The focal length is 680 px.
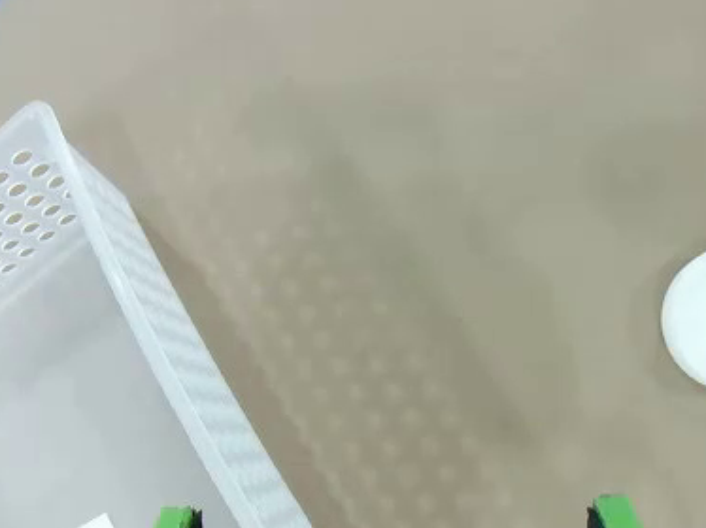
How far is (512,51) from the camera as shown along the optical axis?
0.272m

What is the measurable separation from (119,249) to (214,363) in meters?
0.068

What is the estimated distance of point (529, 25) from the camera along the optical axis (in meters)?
0.274

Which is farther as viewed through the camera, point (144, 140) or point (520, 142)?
point (144, 140)

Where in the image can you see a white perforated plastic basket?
[157,298]

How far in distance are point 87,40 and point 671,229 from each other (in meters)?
0.279

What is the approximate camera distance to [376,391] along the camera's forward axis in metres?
0.251

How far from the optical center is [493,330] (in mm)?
248

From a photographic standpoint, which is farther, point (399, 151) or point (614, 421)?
point (399, 151)

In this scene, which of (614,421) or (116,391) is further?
(116,391)

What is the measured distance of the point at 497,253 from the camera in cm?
25.5

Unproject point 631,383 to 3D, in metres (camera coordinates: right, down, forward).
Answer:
(0.103, 0.043, 0.236)

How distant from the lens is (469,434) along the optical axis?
0.793ft

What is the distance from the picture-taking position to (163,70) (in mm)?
297

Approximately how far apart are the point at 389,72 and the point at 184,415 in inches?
6.48

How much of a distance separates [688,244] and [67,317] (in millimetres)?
256

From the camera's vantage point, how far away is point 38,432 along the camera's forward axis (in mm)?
268

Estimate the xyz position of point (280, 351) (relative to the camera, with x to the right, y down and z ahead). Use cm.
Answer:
(-2.8, 3.3, 26.0)
